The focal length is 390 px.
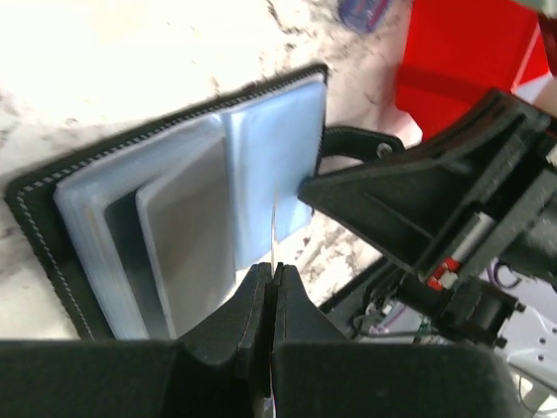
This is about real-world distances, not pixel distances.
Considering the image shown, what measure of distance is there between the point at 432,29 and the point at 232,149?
173 mm

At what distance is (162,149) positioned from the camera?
14.4cm

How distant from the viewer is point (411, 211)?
21.2 cm

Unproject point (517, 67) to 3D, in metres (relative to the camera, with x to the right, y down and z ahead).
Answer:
(0.140, -0.083, 0.223)

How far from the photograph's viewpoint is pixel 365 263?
0.415 meters

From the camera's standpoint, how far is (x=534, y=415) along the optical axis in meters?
0.805

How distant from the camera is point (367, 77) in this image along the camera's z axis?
0.833ft

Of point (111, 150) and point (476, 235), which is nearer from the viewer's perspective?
point (111, 150)

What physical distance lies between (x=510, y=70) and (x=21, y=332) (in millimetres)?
278

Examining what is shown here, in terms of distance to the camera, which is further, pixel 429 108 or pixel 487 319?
pixel 487 319

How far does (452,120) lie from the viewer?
0.889 ft

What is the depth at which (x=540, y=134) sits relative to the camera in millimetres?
172

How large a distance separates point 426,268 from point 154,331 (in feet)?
0.464

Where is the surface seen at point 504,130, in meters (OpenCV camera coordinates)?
(0.107, -0.037, 0.179)

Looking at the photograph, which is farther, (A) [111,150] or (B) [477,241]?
(B) [477,241]

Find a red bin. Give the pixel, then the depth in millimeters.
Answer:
(469, 51), 243 millimeters

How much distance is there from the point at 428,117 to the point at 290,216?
0.435ft

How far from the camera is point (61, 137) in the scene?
126mm
